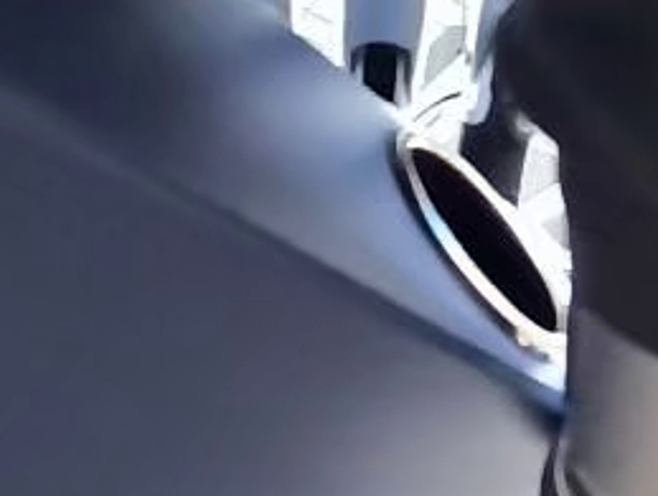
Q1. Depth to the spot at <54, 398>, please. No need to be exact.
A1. The spot at <54, 398> sits about 0.07 m away.

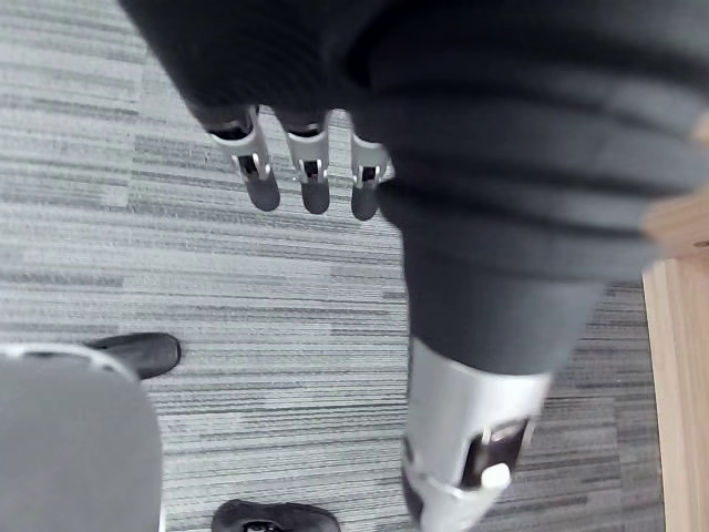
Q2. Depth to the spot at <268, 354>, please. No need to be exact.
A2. The spot at <268, 354> sits about 0.55 m away.

